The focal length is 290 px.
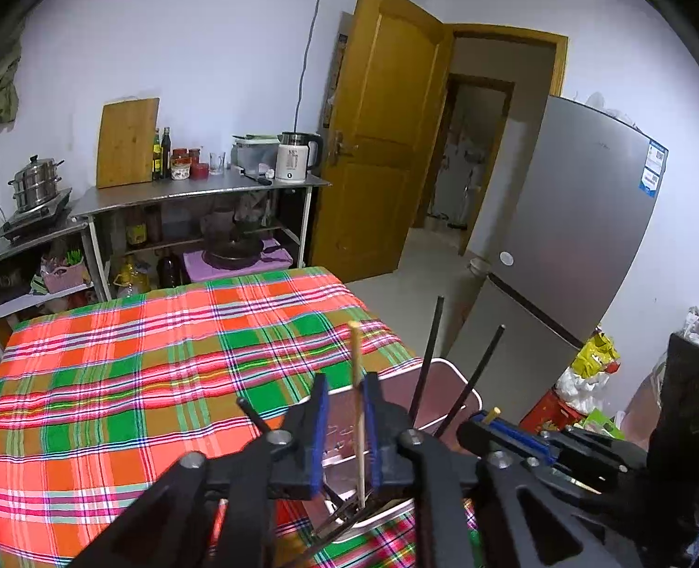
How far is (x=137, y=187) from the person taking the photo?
98.2cm

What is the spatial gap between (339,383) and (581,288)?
0.884 metres

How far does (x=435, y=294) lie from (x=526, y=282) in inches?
47.60

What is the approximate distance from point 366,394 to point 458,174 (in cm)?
395.4

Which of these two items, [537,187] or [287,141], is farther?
[287,141]

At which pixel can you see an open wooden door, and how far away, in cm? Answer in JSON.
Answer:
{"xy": [380, 141], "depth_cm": 149.3}

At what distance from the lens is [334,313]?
49.4 centimetres

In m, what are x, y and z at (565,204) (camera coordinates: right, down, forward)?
(0.721, -0.282, 0.735)

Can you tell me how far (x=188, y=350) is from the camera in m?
0.351

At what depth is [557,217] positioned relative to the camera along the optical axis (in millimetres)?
772

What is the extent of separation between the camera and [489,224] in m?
2.661

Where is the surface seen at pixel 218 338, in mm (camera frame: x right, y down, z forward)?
(-193, 78, 385)

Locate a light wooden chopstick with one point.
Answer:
[357,359]

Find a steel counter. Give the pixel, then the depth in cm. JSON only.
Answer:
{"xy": [198, 190], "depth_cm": 99.7}

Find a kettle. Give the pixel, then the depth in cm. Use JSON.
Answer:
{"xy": [297, 157], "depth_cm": 116.9}

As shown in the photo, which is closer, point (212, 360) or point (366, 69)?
point (212, 360)

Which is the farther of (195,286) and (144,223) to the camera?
(144,223)

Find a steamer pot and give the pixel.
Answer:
[36, 182]

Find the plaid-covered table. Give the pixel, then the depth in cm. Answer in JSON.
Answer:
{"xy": [138, 369], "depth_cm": 30.0}

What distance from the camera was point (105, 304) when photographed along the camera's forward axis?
1.304 feet

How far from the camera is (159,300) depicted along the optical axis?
44.2 centimetres

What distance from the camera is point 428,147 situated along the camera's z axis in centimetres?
175.6

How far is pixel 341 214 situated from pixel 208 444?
4.839ft
